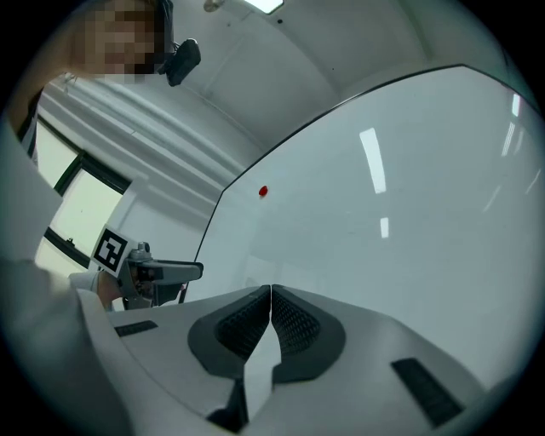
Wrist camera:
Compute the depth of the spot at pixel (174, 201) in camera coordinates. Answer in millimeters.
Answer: Somewhere near 1045 mm.
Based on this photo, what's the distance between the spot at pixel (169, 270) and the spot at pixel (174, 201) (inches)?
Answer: 47.0 in or so.
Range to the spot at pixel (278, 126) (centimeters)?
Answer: About 177.3 cm from the camera.
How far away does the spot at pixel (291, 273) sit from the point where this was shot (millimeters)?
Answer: 172 mm or so.
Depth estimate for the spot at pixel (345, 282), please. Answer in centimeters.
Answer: Somewhere near 11.9 cm.
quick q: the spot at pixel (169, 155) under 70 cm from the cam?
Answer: no
